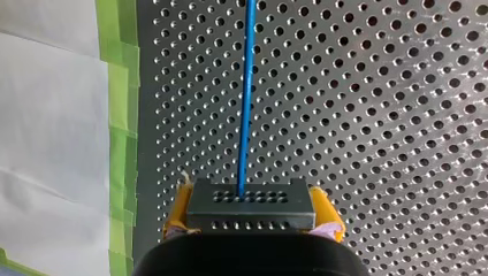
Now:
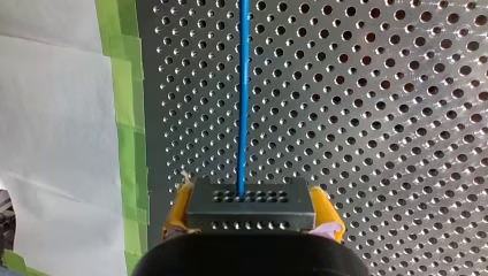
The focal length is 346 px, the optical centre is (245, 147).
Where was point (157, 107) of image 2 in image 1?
[150, 114]
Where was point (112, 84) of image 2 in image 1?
[107, 89]
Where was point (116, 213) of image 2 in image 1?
[103, 213]
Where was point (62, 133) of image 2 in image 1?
[53, 132]
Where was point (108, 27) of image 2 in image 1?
[108, 33]
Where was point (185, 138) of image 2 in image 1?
[177, 146]
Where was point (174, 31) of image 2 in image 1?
[173, 44]
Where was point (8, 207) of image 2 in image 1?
out of view
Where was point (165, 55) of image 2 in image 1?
[162, 66]
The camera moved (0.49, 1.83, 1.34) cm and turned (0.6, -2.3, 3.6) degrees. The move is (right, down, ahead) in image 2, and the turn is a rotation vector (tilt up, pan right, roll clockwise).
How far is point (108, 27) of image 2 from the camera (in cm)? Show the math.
Same point in image 1: (108, 33)
Lens distortion: small
Without the rotation = (108, 33) rotated by (-0.6, 2.3, -3.6) degrees = (118, 47)
Shift in y = 47 - 27 = 20 px
Pixels from centre = 47 - 147 = -100 px
Depth = (focal length * move down - pixels from centre * move ahead) / shift = (346 * 1.83 - (-100) * 1.34) / 20 = (633.18 - (-134)) / 20 = 767.18 / 20 = 38.4 cm
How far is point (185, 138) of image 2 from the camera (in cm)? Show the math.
Same point in image 1: (177, 146)
Lens distortion: small
Without the rotation = (177, 146) rotated by (-0.6, 2.3, -3.6) degrees = (191, 153)
Shift in y = 153 - 138 = 15 px
Pixels from centre = 153 - 147 = 6 px
Depth = (focal length * move down - pixels from centre * move ahead) / shift = (346 * 1.83 - 6 * 1.34) / 15 = (633.18 - 8.04) / 15 = 625.14 / 15 = 41.7 cm
